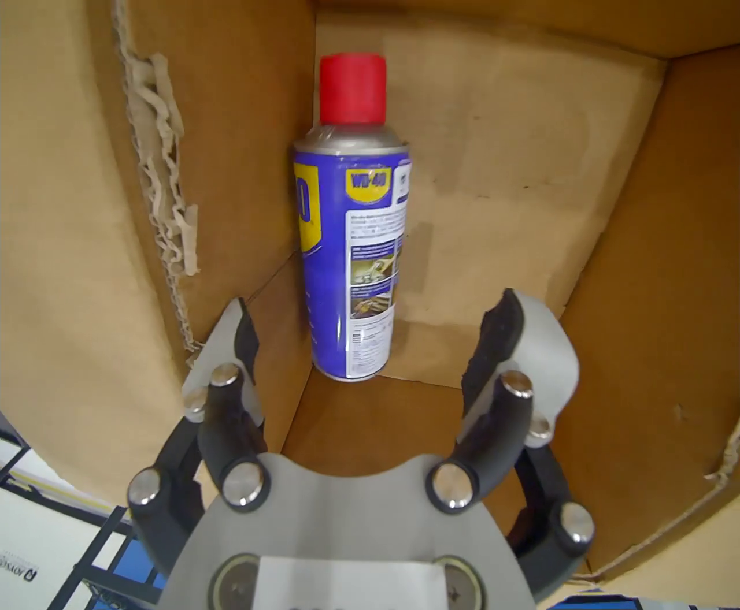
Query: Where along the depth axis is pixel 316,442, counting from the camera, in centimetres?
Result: Approximately 22.0 cm.
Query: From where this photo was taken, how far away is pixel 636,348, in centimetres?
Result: It's roughly 15.4 cm from the lens.
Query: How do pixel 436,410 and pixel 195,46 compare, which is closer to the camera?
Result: I'd say pixel 195,46.
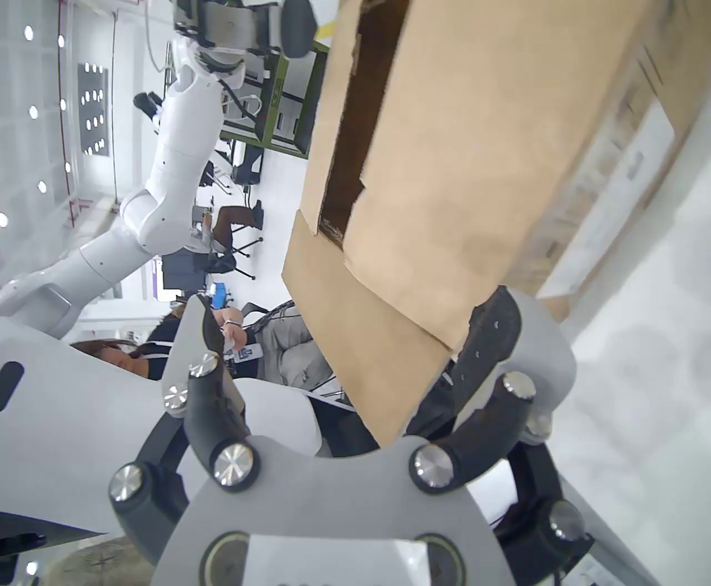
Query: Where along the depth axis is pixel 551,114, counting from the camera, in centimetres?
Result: Approximately 11.6 cm.
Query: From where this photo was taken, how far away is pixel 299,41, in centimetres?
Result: It's roughly 28.0 cm from the lens.
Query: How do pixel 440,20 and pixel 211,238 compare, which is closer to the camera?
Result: I'd say pixel 440,20.
